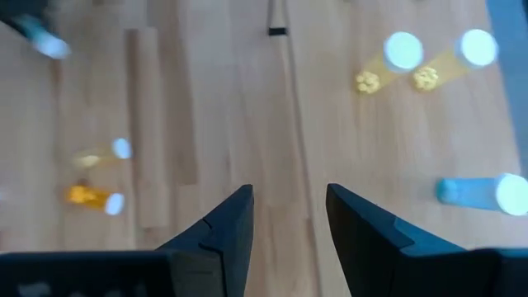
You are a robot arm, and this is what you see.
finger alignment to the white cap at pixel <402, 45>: 78 millimeters right and 58 millimeters up.
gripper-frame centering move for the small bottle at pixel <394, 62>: 72 millimeters right and 47 millimeters up.
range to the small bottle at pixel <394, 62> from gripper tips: 125 millimeters.
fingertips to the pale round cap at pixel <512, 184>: 160 millimeters.
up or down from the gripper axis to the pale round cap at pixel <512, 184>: Down.
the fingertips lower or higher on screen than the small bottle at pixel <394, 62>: Lower.
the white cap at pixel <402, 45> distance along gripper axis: 96 millimeters.
